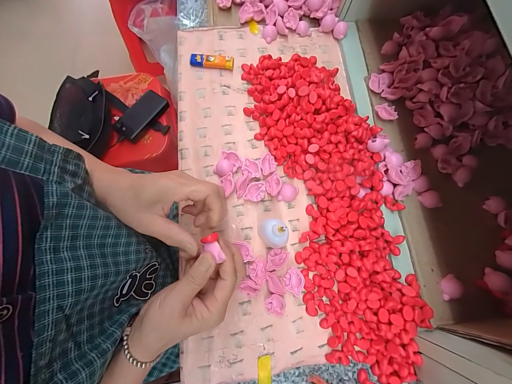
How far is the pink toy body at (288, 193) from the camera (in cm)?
35.7
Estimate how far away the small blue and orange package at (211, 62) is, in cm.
40.6
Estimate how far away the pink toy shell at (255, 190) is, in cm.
35.3
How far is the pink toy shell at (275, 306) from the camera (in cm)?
31.2
